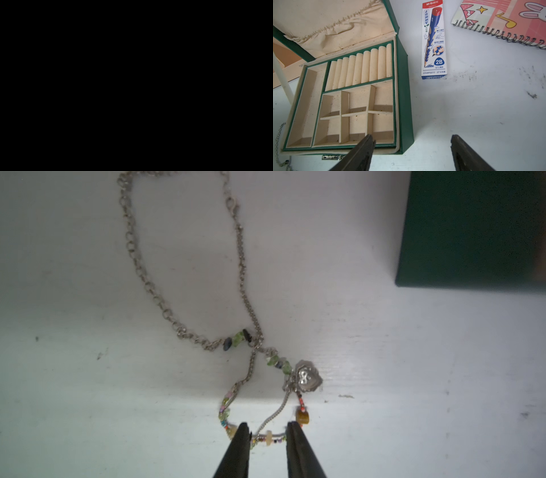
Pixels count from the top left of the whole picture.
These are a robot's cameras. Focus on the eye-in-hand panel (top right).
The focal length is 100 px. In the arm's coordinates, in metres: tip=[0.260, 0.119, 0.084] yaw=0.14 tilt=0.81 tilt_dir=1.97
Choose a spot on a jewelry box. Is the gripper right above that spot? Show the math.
Jewelry box: pixel (403, 89)
Spot straight below the gripper: (422, 130)
Gap right in the image ≈ -0.025 m
Gap up in the image ≈ 0.061 m
Image right, in the arm's axes = (cos(yaw), sin(yaw)) = (cos(0.14), sin(0.14)) = (0.990, 0.140)
Image up, in the arm's axes = (-sin(yaw), cos(yaw)) = (-0.140, 0.990)
Move = gap right · image right + gap up · image up = -0.025 · (0.990, 0.140) + 0.061 · (-0.140, 0.990) = (-0.033, 0.057) m
Target = tip + move = (0.260, 0.119) + (-0.033, 0.057) = (0.227, 0.176) m
Distance to move = √((-0.033)² + 0.057²) = 0.066 m
Lined up (within 0.02 m)? 0.066 ≥ 0.02, so no
